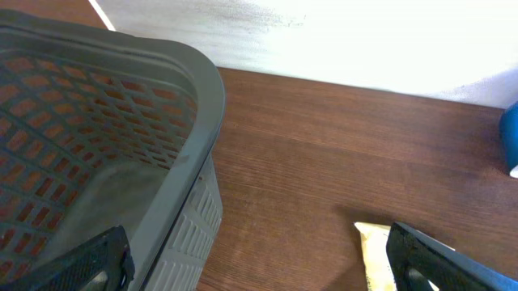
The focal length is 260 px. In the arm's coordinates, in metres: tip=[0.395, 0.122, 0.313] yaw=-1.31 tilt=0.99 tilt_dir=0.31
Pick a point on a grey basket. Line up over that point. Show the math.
Grey basket: at (112, 95)
Spot straight below the gripper: (275, 283)
Offset right in the image: about -0.170 m
Offset up in the image: about 0.172 m
Image right, in the arm's axes = (cos(yaw), sin(yaw)) = (cos(-1.31), sin(-1.31)) = (0.258, -0.966)
Image up, in the arm's axes = (-sin(yaw), cos(yaw)) = (0.966, 0.258)
Move = offset right * image right + offset up * image up = -0.170 * (0.258, -0.966) + 0.172 * (0.966, 0.258) = (0.122, 0.209) m
New position = tip + move = (0.395, 0.122) + (0.122, 0.209) = (0.517, 0.331) m
Distance to move = sqrt(0.122^2 + 0.209^2) = 0.242 m
Lined up before the move (within 0.02 m)? 0.242 >= 0.02, so no
